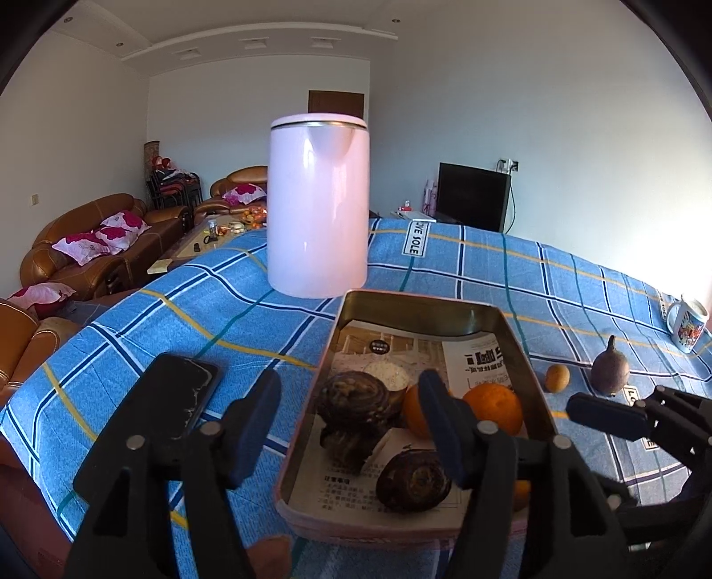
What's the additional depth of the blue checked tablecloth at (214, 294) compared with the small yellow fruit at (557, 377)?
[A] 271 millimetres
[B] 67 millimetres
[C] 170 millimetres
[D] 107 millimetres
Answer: D
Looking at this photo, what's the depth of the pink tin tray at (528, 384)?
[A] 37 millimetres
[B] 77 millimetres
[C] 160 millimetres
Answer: C
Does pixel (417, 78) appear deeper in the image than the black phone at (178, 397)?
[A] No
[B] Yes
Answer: B
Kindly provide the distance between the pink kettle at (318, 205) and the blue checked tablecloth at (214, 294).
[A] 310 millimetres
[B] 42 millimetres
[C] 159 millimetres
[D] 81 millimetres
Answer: C
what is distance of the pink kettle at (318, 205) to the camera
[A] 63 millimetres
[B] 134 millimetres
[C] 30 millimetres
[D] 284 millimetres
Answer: D
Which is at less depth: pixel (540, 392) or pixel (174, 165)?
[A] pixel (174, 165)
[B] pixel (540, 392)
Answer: B
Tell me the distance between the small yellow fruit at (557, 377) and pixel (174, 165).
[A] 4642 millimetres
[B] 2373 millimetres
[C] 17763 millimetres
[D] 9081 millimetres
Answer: A
